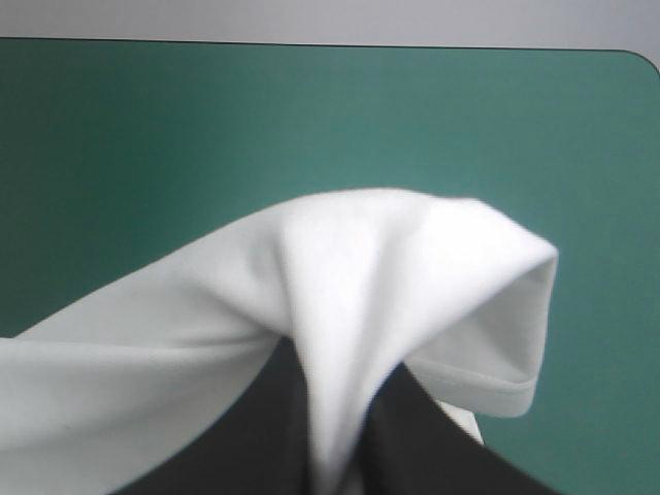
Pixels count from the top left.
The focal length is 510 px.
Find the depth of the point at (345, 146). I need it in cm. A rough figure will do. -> 43 cm
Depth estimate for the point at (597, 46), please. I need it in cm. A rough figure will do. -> 48 cm
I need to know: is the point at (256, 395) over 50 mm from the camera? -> yes
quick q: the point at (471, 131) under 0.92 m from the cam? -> yes
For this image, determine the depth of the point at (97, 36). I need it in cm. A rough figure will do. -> 47 cm
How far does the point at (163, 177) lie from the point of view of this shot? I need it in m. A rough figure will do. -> 0.41 m
